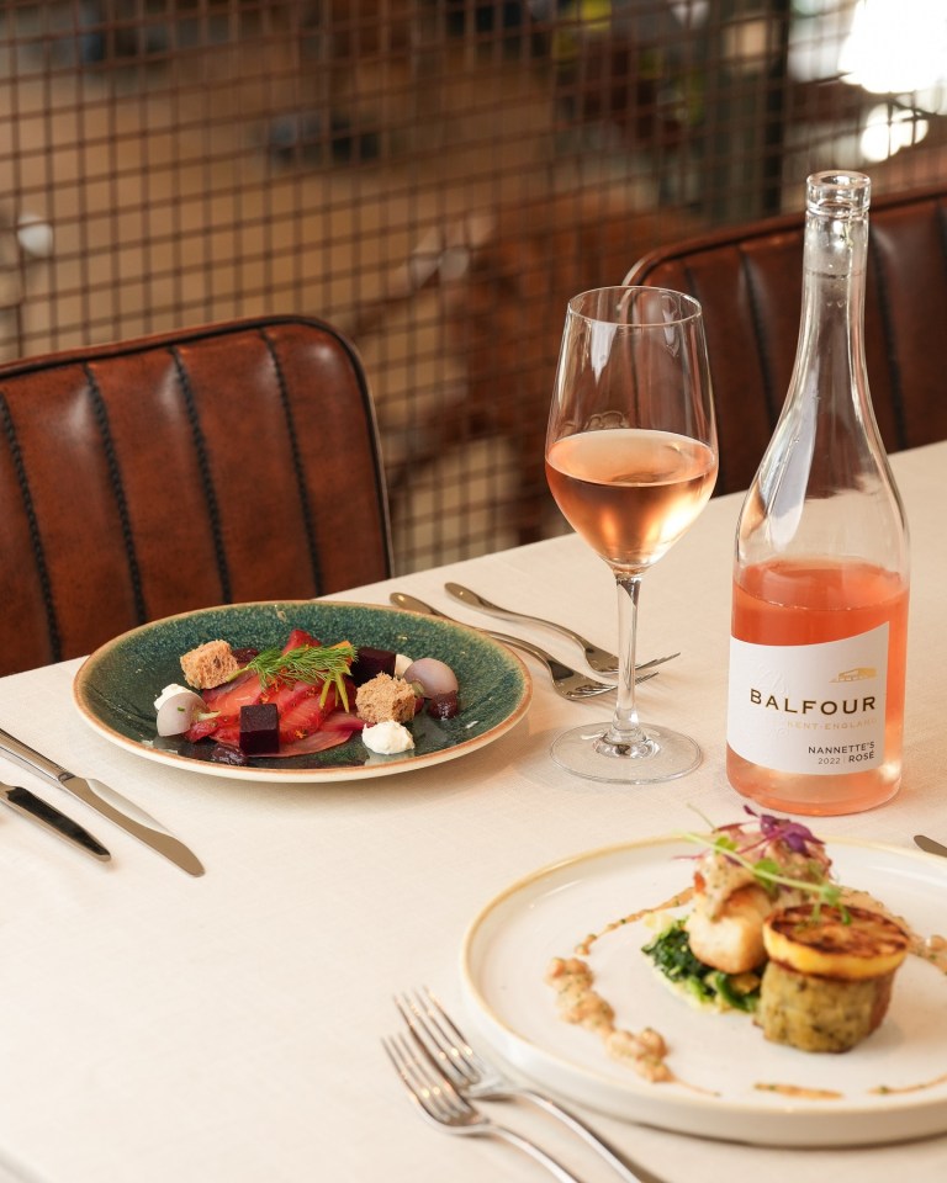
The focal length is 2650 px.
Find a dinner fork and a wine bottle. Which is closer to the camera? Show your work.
Dinner fork: pixel (554, 666), depth ≈ 139.8 cm
Wine bottle: pixel (820, 556), depth ≈ 124.8 cm
Depths: 124.8 < 139.8
Answer: wine bottle
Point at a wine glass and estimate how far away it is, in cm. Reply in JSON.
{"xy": [631, 483], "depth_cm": 125.1}
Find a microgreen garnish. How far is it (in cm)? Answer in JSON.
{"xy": [766, 863], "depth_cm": 105.5}
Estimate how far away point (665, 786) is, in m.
1.271
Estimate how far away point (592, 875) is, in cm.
115.4
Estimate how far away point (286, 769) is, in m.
1.244
